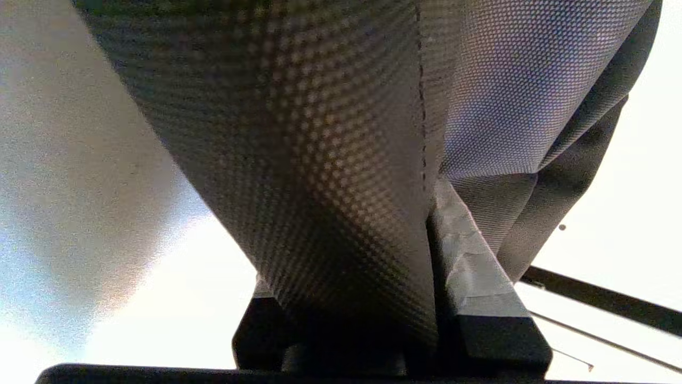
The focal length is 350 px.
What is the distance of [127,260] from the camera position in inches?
4.75

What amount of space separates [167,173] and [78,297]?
0.163ft

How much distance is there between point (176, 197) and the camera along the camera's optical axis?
0.125m

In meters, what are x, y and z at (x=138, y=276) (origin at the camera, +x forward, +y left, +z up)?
(0.127, 0.075, -0.029)

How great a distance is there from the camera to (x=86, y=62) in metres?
0.091

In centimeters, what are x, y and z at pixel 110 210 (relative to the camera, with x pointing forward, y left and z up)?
(10.9, 7.3, -0.5)

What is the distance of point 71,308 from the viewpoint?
0.373 feet

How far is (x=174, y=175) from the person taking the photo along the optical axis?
0.121 m

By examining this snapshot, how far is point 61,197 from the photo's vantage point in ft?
0.319

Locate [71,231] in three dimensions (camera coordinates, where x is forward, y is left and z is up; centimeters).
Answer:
(10.3, 8.1, -1.1)

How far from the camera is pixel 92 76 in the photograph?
0.093m

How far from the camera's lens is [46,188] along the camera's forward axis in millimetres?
94

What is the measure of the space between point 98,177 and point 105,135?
0.50 inches

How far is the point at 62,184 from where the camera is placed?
0.096 meters

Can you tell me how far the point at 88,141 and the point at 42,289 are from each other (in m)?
0.049

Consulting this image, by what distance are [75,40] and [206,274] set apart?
98 mm
